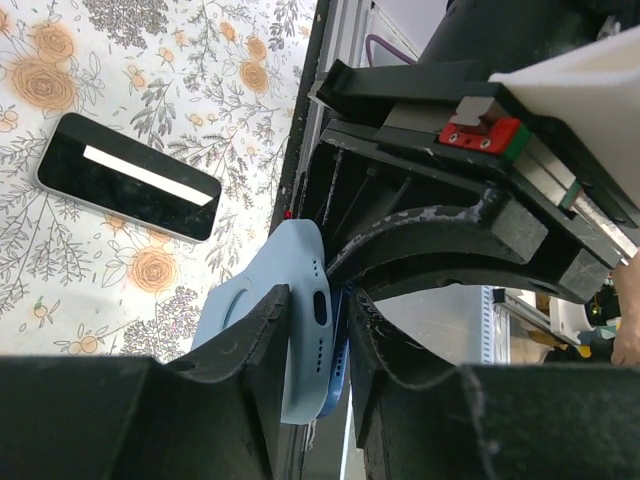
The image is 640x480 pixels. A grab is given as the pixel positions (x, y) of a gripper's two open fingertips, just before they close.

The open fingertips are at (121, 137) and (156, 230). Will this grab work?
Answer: No

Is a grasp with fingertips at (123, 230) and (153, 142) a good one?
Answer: Yes

